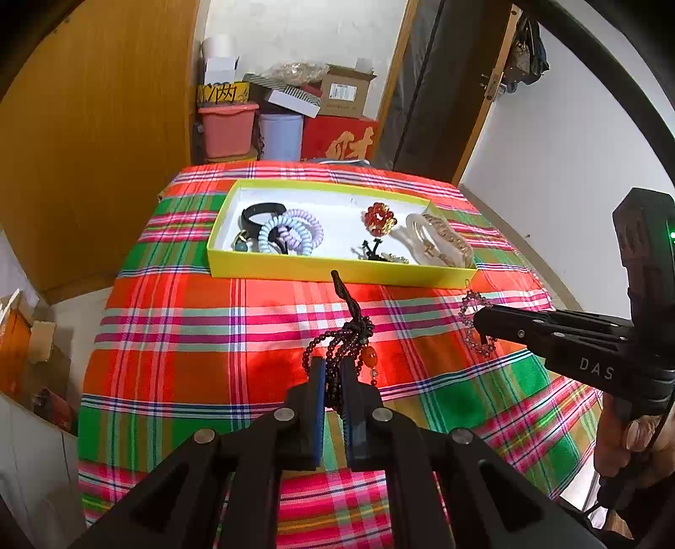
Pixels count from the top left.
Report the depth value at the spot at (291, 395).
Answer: 3.6 inches
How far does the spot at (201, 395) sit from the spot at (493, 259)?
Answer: 15.9 inches
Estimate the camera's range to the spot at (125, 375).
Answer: 5.7 inches
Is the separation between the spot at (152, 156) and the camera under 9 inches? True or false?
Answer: false
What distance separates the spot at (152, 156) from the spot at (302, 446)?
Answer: 30.9 inches
